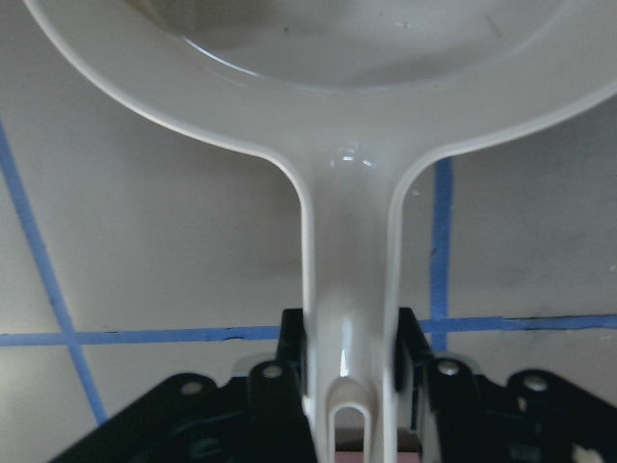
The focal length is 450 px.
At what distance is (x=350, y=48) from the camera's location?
175 millimetres

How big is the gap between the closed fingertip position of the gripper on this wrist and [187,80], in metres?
0.109

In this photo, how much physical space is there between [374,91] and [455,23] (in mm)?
38

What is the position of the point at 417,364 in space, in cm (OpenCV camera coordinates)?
(2.7, 3.6, 12.0)

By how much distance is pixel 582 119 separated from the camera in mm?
219

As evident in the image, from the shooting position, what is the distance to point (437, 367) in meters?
0.112

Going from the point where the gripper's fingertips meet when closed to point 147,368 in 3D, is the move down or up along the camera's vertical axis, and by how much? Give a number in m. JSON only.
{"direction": "down", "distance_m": 0.055}

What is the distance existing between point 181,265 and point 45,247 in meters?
0.083

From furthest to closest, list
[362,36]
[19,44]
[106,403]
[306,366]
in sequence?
[106,403] > [19,44] > [362,36] > [306,366]

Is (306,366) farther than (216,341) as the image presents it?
No

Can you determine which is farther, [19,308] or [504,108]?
[19,308]

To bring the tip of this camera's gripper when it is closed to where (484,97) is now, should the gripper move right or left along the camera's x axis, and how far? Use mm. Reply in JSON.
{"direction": "right", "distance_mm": 46}

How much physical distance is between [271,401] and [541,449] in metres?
0.061

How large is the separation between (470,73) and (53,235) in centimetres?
24.3

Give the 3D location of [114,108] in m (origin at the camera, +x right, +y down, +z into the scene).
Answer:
(-0.105, -0.063, 0.233)

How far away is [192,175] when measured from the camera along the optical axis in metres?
0.245

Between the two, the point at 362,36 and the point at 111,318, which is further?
the point at 111,318

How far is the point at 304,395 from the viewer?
0.142 meters

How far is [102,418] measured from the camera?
12.84 inches

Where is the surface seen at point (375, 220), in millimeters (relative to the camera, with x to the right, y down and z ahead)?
(20, -3, 152)

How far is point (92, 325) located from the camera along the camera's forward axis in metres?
0.292

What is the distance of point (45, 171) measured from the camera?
250mm

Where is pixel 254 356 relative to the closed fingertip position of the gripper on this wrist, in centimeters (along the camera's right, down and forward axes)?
(-5.1, 4.4, 13.4)

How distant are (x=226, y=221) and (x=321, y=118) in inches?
4.36

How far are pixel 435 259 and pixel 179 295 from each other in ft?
0.508

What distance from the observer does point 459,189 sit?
23.8 centimetres

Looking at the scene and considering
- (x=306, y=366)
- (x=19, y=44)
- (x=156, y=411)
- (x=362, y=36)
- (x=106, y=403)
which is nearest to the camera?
(x=156, y=411)
